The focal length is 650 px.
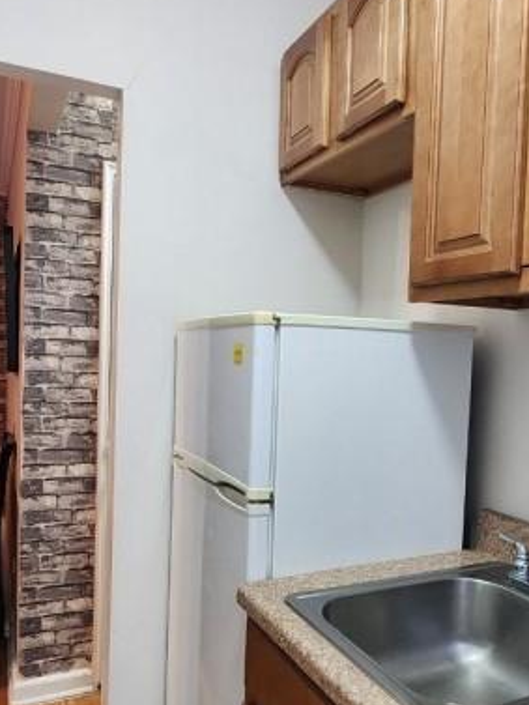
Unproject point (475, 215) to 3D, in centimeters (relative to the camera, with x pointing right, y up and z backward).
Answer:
(36, 23, -114)

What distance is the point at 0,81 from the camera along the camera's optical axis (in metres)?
3.02

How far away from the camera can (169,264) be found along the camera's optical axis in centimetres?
183

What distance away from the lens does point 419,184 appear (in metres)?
1.29

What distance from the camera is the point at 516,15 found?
107 centimetres

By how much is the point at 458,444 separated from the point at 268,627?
64 cm

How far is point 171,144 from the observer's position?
5.97 feet

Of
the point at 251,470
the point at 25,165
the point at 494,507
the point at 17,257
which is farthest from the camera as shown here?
the point at 17,257

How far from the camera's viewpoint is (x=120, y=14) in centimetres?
176

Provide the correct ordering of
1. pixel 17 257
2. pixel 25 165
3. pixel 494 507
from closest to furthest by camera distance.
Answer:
pixel 494 507
pixel 25 165
pixel 17 257

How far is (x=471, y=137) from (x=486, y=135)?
0.04 meters

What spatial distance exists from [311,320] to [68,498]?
5.36 feet

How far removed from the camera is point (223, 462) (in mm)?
1426

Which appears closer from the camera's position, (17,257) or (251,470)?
(251,470)

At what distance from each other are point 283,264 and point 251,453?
2.71ft

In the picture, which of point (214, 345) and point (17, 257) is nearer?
point (214, 345)

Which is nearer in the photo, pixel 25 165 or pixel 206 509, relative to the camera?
pixel 206 509

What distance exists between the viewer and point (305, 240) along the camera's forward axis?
2.01 metres

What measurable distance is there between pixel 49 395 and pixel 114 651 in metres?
1.08

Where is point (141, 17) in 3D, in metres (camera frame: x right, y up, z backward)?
(-0.33, 0.88, -1.78)

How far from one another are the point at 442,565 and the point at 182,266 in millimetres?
1039

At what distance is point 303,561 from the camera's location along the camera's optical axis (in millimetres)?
1342

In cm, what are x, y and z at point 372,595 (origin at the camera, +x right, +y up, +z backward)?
(21, -48, -125)
